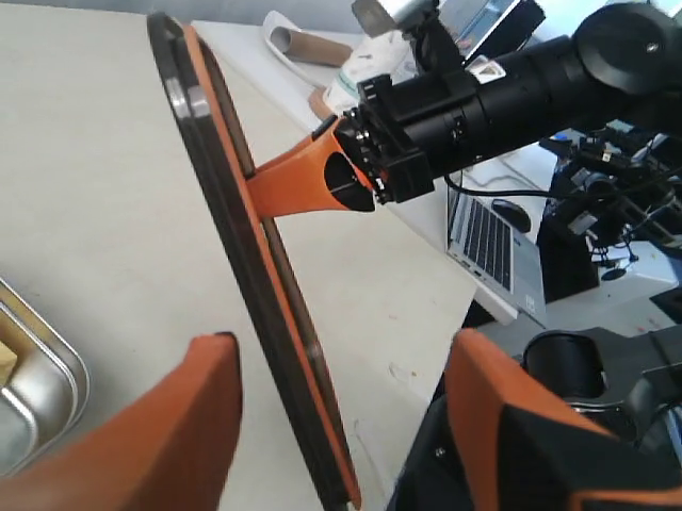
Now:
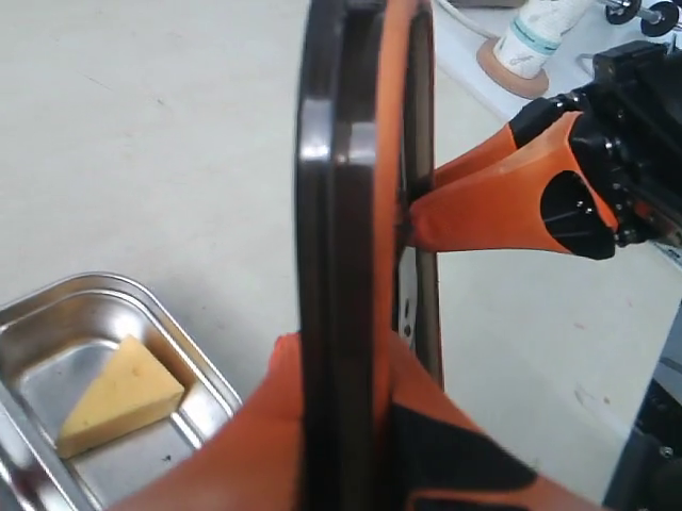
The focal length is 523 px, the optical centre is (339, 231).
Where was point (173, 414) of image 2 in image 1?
[3, 389]
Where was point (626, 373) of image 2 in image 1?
[429, 353]
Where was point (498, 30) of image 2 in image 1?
[325, 81]
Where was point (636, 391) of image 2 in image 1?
[437, 367]
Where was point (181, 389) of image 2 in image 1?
[14, 357]
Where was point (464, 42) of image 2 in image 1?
[299, 90]
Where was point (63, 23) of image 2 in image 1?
out of view
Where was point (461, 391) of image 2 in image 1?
hidden
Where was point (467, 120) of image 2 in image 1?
hidden
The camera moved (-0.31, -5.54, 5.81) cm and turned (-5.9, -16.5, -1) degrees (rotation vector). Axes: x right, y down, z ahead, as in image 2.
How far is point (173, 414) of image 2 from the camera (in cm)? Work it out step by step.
Match in image 1: (3, 389)
Lens distortion: small
Corrected for the turn = (3, 389) rotated by (5.9, 16.5, 1) degrees = (190, 312)
Disparity in y = 312 - 414 = -102 px
Pixels from centre = 312 - 231 = 81 px
Depth = (focal length × move down - pixels from centre × move ahead) / disparity = (523 × (-5.54) - 81 × 5.81) / (-102) = (-2897.42 - 470.61) / (-102) = -3368.03 / (-102) = 33.0 cm
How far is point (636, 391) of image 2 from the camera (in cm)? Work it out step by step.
Match in image 1: (437, 367)
Lens distortion: small
Corrected for the turn = (437, 367) rotated by (5.9, 16.5, 1) degrees = (600, 324)
Disparity in y = 324 - 391 = -67 px
Pixels from centre = 324 - 231 = 93 px
Depth = (focal length × move down - pixels from centre × move ahead) / disparity = (523 × (-5.54) - 93 × 5.81) / (-67) = (-2897.42 - 540.33) / (-67) = -3437.75 / (-67) = 51.3 cm
